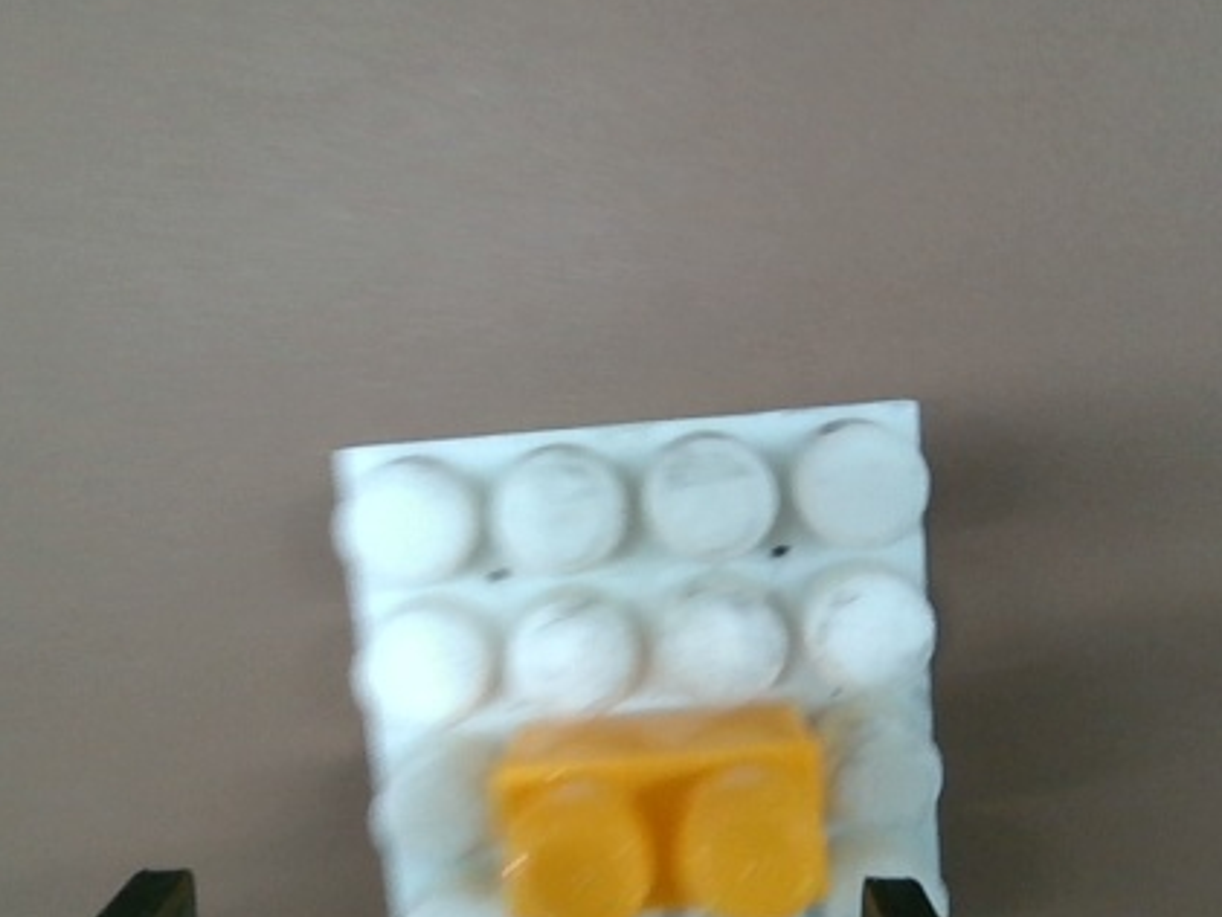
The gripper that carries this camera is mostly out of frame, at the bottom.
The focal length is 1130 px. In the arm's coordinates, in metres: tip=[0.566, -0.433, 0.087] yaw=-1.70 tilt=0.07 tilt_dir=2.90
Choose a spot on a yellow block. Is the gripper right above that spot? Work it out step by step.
Yellow block: at (657, 811)
Where the gripper would land: (551, 769)
Offset right in the picture ~ 0.019 m
Offset up in the picture ~ -0.008 m
Picture right, in the arm's axes = (cos(yaw), sin(yaw)) = (cos(-1.70), sin(-1.70)) = (-0.129, -0.992)
Picture up, in the arm's axes = (-sin(yaw), cos(yaw)) = (0.992, -0.129)
Move = offset right * picture right + offset up * picture up = 0.019 * (-0.129, -0.992) + (-0.008) * (0.992, -0.129) = (-0.010, -0.018) m
New position = tip + move = (0.566, -0.433) + (-0.010, -0.018) = (0.556, -0.451) m
Length of the move = sqrt((-0.010)**2 + (-0.018)**2) = 0.021 m
Lined up (within 0.02 m)? 0.021 >= 0.02, so no
